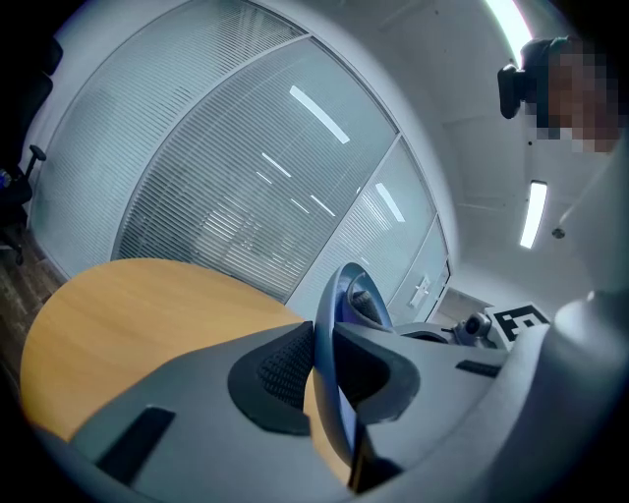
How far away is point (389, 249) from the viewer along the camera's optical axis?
3.995ft

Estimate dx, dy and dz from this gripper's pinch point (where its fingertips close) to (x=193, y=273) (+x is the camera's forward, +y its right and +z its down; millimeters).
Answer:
(389, -510, 46)

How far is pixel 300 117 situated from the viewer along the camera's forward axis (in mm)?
667

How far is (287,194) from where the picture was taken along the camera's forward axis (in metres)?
0.769

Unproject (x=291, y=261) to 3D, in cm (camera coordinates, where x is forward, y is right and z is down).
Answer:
(87.9, -15.0, 7.5)

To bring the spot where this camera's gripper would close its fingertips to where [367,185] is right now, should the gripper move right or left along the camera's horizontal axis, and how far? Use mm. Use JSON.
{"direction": "right", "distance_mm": 344}

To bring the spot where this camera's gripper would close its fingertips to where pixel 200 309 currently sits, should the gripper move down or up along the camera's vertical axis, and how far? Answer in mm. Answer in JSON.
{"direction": "down", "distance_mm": 133}

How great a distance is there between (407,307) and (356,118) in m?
2.094

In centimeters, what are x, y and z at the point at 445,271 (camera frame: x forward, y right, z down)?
(223.1, 240.3, 41.7)

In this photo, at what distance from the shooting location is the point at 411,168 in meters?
1.122

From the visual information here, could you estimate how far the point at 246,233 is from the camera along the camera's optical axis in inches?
28.68

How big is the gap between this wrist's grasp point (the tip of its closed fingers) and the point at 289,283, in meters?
0.833

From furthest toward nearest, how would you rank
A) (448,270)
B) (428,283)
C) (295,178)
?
(448,270)
(428,283)
(295,178)

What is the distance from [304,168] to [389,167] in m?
0.710

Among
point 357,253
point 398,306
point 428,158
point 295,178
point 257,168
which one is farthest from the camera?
point 398,306

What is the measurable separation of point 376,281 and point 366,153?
3.388ft

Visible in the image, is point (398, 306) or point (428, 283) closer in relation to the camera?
point (398, 306)

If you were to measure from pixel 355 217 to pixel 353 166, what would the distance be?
1.122 feet

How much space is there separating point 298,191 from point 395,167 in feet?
2.809

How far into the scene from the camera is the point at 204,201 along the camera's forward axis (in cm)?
60.1

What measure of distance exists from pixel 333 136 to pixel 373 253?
892mm

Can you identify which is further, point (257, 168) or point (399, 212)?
point (399, 212)

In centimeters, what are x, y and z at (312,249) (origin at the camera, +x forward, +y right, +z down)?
(91.4, -2.7, -0.2)

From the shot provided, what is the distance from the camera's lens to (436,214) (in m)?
1.482

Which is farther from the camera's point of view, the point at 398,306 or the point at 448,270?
the point at 448,270

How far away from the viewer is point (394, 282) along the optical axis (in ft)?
4.549

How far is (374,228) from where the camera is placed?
1080mm
